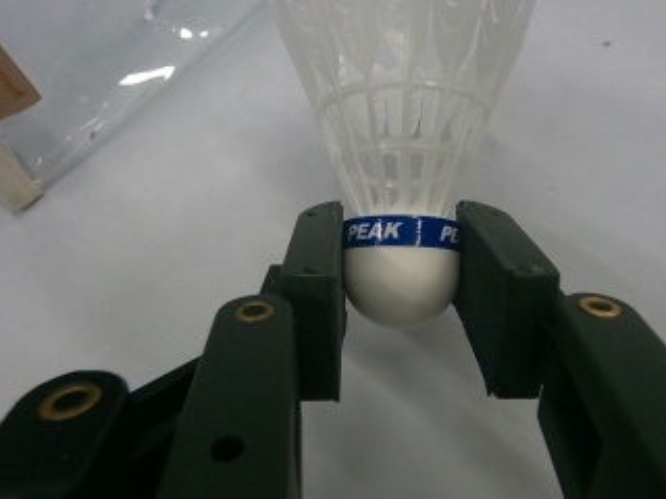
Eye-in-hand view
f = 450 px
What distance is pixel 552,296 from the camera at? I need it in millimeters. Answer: 73mm, roughly.
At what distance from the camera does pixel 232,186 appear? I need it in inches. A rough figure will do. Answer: Approximately 6in.
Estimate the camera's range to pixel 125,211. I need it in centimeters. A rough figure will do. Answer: Its depth is about 15cm.
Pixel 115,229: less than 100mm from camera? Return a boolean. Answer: False
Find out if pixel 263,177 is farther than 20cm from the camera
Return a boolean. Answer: False
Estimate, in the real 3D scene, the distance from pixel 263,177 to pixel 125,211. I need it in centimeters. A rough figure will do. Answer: About 5cm, straight-line.
